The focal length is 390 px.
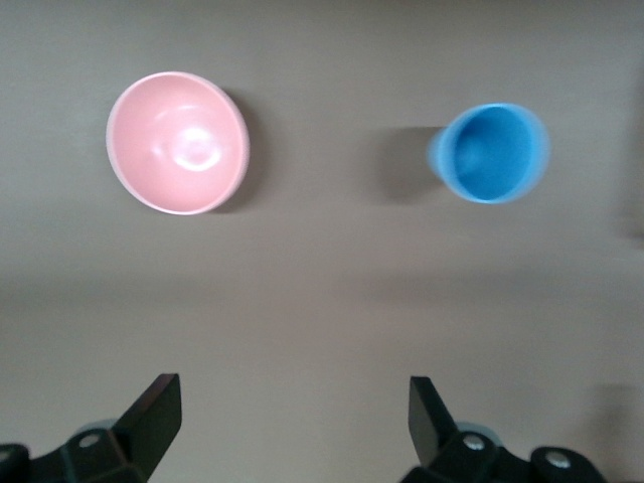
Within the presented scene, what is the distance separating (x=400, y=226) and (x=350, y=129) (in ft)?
0.41

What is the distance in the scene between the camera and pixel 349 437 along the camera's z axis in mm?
518

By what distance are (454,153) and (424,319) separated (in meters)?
0.20

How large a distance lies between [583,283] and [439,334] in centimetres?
18.2

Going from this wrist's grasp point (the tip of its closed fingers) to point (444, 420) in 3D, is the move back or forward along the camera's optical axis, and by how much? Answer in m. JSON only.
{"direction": "back", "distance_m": 0.048}

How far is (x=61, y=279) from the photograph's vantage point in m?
0.47

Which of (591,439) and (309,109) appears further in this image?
(591,439)

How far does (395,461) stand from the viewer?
526 mm

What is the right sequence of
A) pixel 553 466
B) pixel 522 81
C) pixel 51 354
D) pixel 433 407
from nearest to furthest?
pixel 553 466 < pixel 433 407 < pixel 522 81 < pixel 51 354

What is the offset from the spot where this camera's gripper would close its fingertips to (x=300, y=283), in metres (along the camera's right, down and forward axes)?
(-0.018, -0.012, 0.304)

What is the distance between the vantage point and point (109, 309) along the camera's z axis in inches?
18.91

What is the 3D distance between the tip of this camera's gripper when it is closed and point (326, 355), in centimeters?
33.7

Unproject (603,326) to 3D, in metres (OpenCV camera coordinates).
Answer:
(0.345, 0.103, 0.478)

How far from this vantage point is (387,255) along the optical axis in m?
0.46

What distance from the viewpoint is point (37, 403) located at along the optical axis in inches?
20.16

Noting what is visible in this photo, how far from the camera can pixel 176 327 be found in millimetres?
484

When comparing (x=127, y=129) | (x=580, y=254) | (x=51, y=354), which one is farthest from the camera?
(x=51, y=354)

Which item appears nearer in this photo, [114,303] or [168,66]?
[168,66]

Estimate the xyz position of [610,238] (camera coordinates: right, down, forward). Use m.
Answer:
(0.335, -0.005, 0.453)

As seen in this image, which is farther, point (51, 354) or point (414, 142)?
point (51, 354)

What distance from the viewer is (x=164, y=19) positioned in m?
0.40

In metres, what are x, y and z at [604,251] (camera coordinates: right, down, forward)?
(0.330, 0.009, 0.456)

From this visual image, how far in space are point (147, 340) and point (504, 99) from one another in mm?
508

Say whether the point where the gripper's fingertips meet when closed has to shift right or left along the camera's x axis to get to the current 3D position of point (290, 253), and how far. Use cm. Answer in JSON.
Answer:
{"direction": "left", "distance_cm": 3.0}

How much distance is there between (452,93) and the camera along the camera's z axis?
0.42 m

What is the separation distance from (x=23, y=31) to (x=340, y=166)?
1.196ft

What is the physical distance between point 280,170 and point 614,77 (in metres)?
0.37
